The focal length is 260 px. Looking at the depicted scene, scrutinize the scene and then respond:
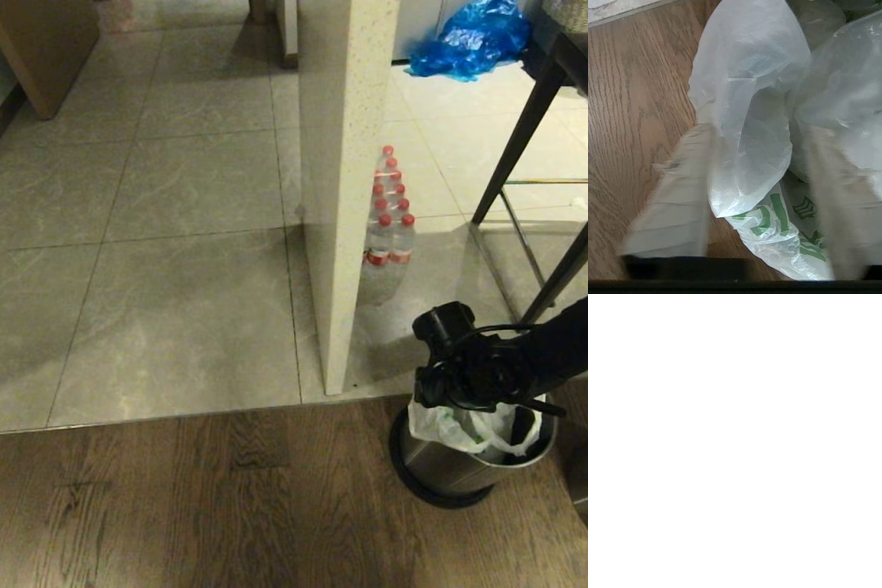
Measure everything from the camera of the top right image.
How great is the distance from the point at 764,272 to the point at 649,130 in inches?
14.50

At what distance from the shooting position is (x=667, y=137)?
1.456 feet

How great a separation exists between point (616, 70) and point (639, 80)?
36mm

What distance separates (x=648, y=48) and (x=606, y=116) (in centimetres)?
12.9

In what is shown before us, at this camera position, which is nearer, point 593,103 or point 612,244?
point 593,103

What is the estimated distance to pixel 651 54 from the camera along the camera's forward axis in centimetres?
39.8

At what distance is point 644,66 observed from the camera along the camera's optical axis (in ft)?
1.322

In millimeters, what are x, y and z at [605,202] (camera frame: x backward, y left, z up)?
(-482, 235, -100)

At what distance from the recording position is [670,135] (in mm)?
443

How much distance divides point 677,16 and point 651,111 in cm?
14.8

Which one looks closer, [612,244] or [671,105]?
[671,105]

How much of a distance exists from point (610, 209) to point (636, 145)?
14.0 cm

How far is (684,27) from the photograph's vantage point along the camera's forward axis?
388 mm

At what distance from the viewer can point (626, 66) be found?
1.318 feet

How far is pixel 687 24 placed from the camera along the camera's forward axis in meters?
0.386

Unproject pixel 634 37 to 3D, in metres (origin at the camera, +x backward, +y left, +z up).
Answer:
(-0.389, 0.148, 0.162)

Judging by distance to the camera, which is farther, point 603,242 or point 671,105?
point 603,242

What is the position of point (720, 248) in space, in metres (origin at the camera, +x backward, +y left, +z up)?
(-0.531, 0.030, -0.205)

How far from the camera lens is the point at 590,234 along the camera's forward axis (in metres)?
0.507

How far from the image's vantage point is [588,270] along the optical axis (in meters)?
0.538

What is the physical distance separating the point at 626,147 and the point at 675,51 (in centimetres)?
17.9
